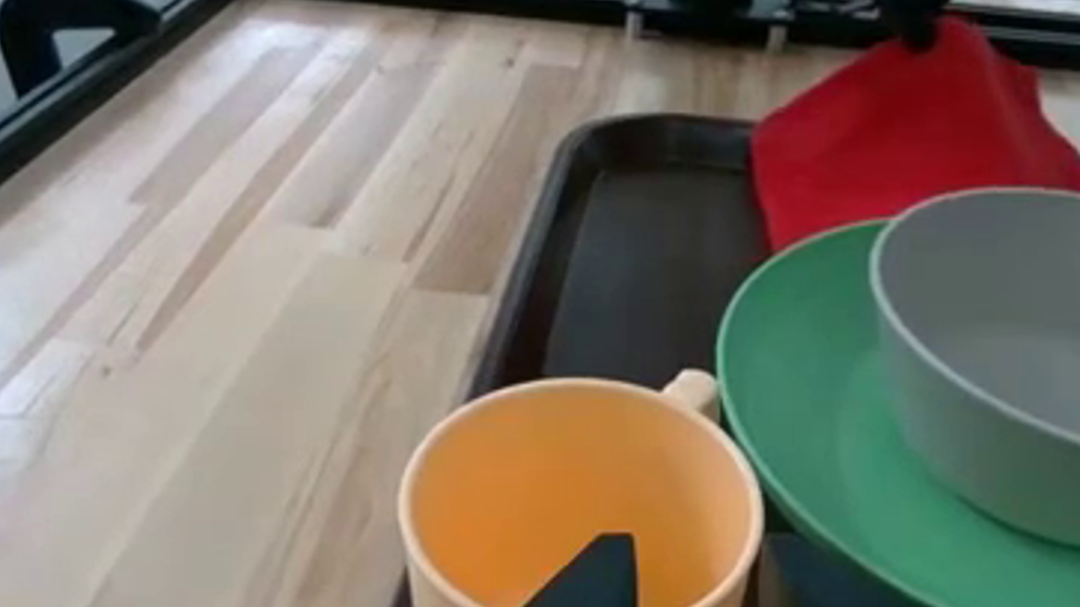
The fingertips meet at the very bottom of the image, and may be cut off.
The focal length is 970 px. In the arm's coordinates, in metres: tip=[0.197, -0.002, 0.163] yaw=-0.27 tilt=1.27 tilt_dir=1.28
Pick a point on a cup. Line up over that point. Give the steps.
Cup: at (566, 459)
Spot straight below the gripper: below the image
Error right in the image ≈ -0.021 m
Error up in the image ≈ 0.131 m
Image right, in the arm's axes = (cos(yaw), sin(yaw)) = (cos(-0.27), sin(-0.27)) = (0.964, -0.267)
Image up, in the arm's axes = (-sin(yaw), cos(yaw)) = (0.267, 0.964)
Move = error right × image right + error up × image up = -0.021 × (0.964, -0.267) + 0.131 × (0.267, 0.964) = (0.015, 0.132) m
Target = tip + move = (0.197, -0.002) + (0.015, 0.132) = (0.212, 0.130) m
Distance to move = √(0.015² + 0.132²) = 0.133 m
Lined up before the move (within 0.02 m)? 0.133 ≥ 0.02, so no
